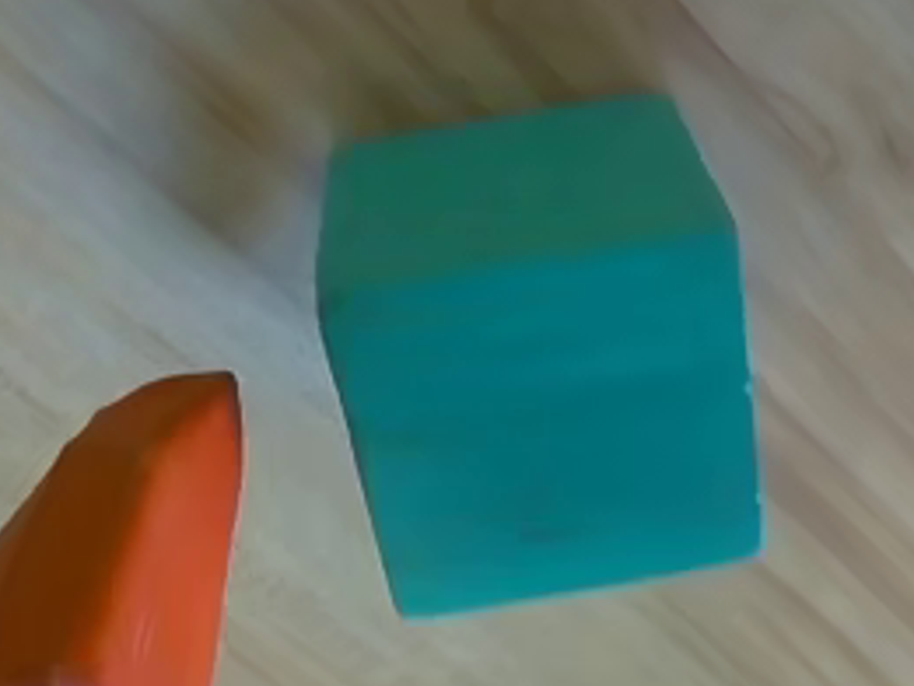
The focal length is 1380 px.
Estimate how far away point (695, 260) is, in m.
0.13
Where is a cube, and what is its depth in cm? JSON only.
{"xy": [537, 351], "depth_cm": 13.2}
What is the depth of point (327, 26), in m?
0.16
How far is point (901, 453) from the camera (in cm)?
19.4
